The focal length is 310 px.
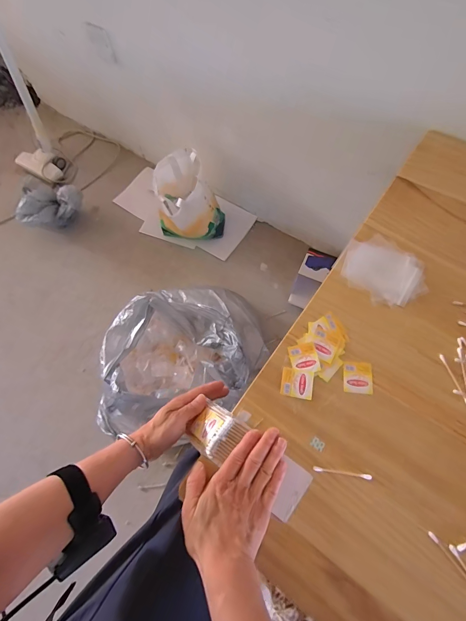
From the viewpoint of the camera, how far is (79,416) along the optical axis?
115.0cm

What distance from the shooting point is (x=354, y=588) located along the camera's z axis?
0.361 meters

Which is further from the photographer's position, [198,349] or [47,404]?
[47,404]

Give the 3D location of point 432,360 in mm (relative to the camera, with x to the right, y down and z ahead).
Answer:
(293, 73, 464)

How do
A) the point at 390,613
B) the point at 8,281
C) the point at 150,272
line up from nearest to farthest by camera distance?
the point at 390,613
the point at 150,272
the point at 8,281

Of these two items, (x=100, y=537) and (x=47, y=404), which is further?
(x=47, y=404)

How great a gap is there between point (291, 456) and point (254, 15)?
226.7cm

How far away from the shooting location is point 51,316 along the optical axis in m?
1.446

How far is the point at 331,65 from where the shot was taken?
116.1 centimetres

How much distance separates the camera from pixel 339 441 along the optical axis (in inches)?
16.69

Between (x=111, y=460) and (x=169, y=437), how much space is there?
2.94 inches

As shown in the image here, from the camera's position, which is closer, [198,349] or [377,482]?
[377,482]

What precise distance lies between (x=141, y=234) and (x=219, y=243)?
1.358 ft

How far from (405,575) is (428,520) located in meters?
0.067

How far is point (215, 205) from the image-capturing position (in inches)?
49.06

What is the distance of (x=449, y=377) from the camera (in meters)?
0.453

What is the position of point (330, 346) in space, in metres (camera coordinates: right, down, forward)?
(0.147, 0.055, 0.473)

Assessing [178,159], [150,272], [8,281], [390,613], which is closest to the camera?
[390,613]

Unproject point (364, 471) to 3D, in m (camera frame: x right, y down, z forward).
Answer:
(0.171, 0.209, 0.409)

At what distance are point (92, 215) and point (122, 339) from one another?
3.341ft

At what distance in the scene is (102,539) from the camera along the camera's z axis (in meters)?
0.383

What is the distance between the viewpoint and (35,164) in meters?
2.261

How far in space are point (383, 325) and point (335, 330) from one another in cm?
7.4
